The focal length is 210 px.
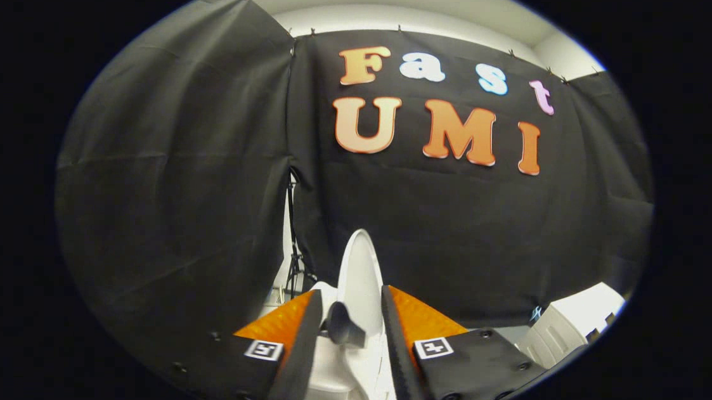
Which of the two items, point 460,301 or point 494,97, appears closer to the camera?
point 494,97

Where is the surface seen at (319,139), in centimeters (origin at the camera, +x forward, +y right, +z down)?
(112.9, -20.9, -40.0)

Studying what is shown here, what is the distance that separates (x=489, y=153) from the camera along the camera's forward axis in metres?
0.892

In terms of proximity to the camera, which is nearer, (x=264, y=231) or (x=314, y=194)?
(x=264, y=231)

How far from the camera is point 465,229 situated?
974 mm

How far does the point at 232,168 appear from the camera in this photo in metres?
0.759

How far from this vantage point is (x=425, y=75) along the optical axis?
91.1cm

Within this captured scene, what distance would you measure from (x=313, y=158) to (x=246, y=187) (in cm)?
43.7

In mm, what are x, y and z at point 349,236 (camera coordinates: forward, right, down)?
(1193, -37, 245)

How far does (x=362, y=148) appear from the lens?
1.045 m

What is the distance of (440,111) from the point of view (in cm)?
91.9

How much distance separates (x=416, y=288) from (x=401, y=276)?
142 mm

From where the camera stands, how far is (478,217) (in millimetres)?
950

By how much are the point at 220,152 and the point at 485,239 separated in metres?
1.357

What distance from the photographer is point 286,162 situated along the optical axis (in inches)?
43.94

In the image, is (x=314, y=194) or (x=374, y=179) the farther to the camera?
(x=314, y=194)

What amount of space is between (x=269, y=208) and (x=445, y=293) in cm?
116.3
